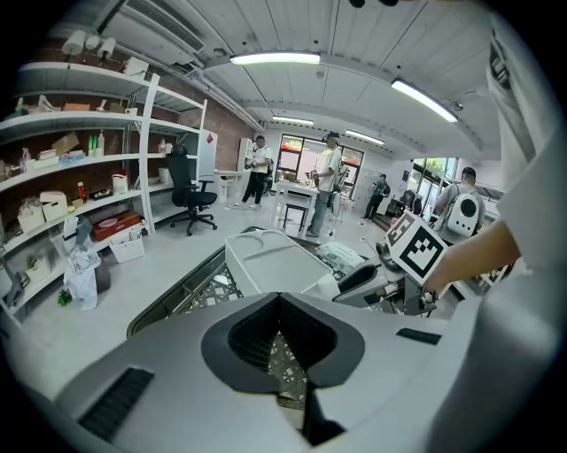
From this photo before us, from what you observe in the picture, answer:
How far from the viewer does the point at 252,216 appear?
262.9 cm

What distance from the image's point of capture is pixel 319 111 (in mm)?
2752

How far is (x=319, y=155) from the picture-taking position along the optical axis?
450.0cm

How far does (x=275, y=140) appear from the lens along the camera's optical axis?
4628 mm

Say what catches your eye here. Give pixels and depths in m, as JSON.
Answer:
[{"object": "office chair", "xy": [190, 199], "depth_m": 1.505}]

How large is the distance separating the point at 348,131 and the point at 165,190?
4607 mm

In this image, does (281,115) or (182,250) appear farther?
(281,115)

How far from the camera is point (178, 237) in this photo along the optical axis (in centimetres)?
149.9

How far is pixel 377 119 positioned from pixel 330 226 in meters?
3.002

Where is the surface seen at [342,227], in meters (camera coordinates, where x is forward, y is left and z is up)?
(2.968, -1.451, -0.037)

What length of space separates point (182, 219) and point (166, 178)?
64.8 centimetres

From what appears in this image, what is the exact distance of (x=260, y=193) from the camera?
121.47 inches

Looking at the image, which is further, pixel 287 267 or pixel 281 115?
pixel 281 115

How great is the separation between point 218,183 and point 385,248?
3.260m

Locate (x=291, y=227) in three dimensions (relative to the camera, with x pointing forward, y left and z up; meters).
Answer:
(2.447, -0.193, -0.029)

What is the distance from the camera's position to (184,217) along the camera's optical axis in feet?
6.232

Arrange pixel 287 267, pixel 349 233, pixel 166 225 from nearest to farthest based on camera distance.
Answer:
pixel 287 267 → pixel 166 225 → pixel 349 233

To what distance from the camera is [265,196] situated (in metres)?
4.266
